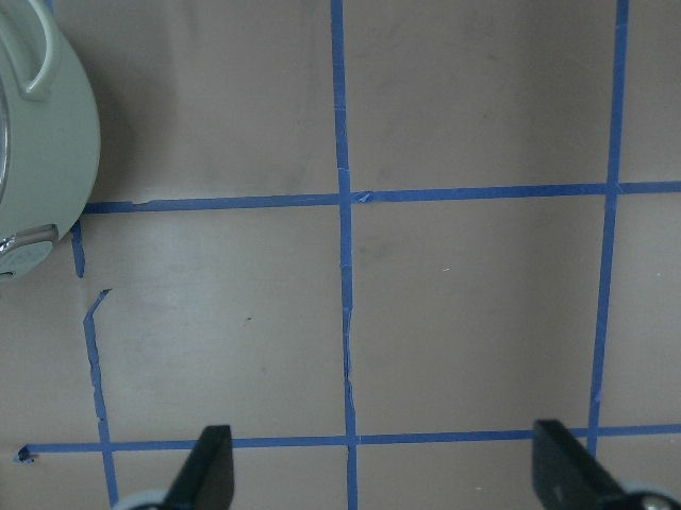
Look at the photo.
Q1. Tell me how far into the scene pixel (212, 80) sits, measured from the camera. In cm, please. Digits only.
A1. 41.9

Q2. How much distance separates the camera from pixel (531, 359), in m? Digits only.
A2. 0.471

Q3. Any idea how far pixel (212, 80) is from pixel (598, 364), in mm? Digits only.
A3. 440

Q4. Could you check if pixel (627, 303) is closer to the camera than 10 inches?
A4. No.

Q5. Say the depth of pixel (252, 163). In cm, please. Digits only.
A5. 43.3

